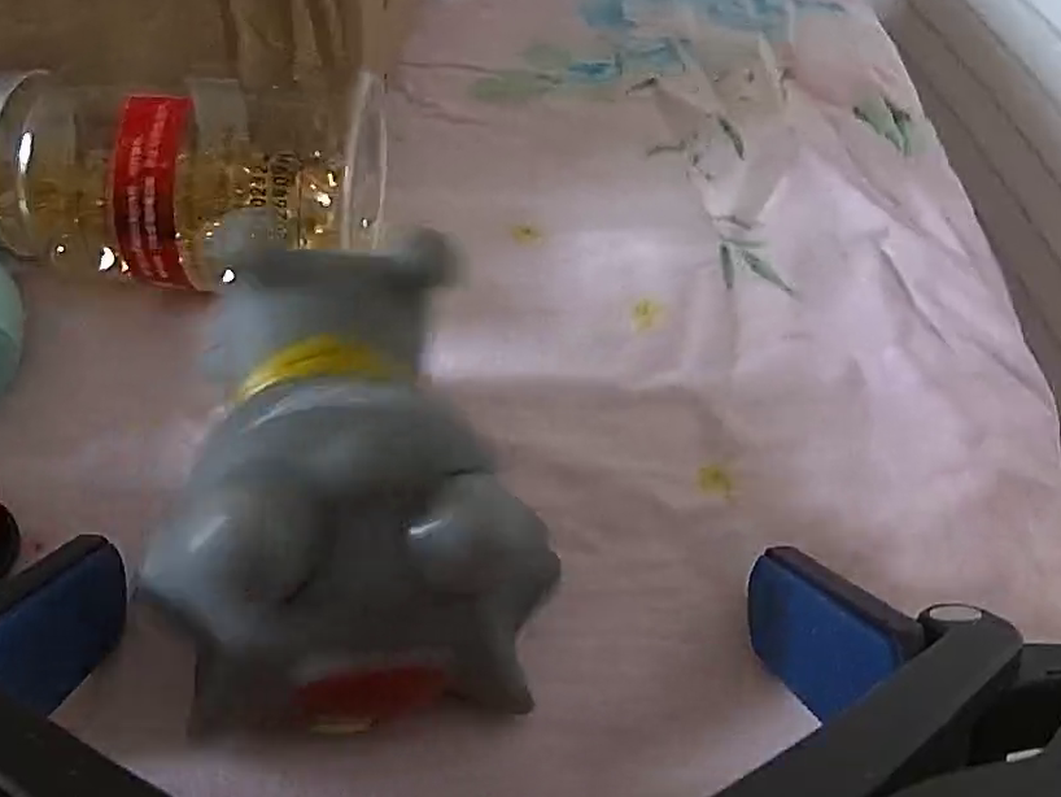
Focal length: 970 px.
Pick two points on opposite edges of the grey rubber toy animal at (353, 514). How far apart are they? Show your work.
True size ≈ 7.3 cm
Edge pixels: (333, 726), (380, 253)
Apparent size = sqrt((380 - 333)^2 + (726 - 253)^2) = 475 px
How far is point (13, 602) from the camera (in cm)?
10.1
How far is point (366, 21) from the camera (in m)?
0.20
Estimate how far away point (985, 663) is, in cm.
7.5
